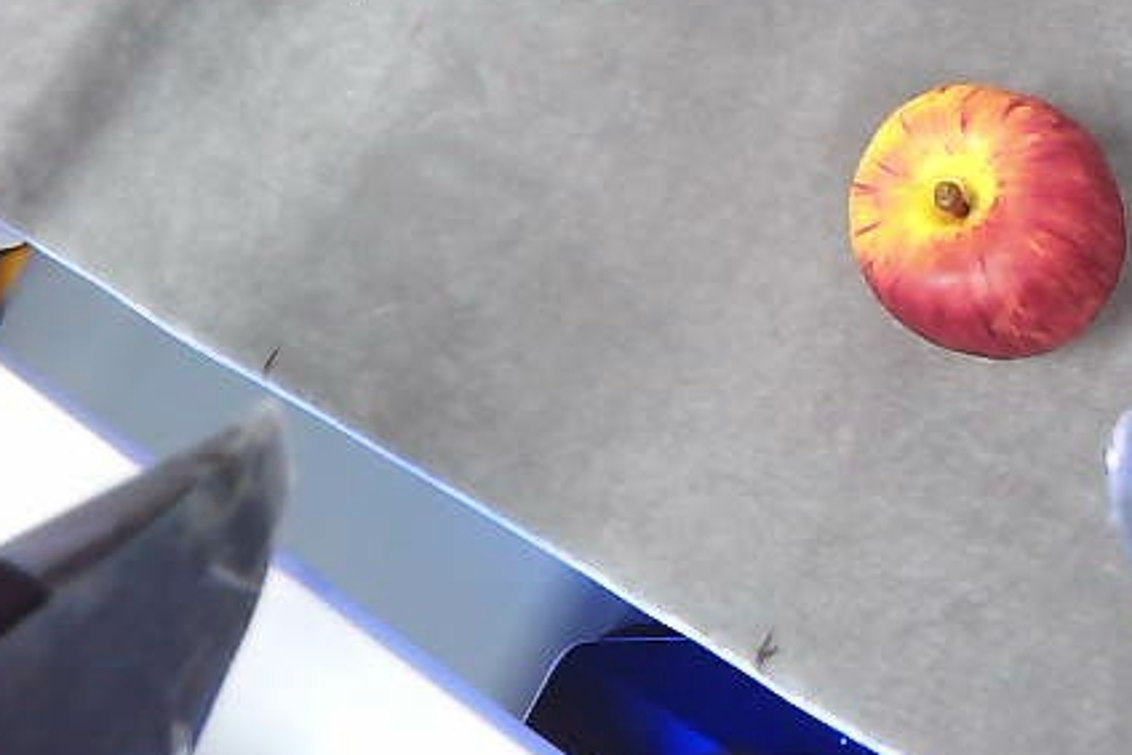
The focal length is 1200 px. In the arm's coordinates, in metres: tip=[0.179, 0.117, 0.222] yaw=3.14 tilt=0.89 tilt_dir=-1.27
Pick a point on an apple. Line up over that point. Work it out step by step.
Apple: at (989, 230)
Where the gripper would land: (987, 669)
Error right in the picture ≈ 0.019 m
Error up in the picture ≈ 0.095 m
Picture right, in the arm's axes = (cos(yaw), sin(yaw)) = (cos(3.14), sin(3.14)) = (-1.000, 0.002)
Picture up, in the arm's axes = (-sin(yaw), cos(yaw)) = (-0.002, -1.000)
Move = error right × picture right + error up × picture up = 0.019 × (-1.000, 0.002) + 0.095 × (-0.002, -1.000) = (-0.019, -0.095) m
Goal = tip + move = (0.179, 0.117) + (-0.019, -0.095) = (0.160, 0.022) m
Length of the move = √((-0.019)² + (-0.095)²) = 0.097 m
Lined up before moving (within 0.02 m)? 0.097 ≥ 0.02, so no
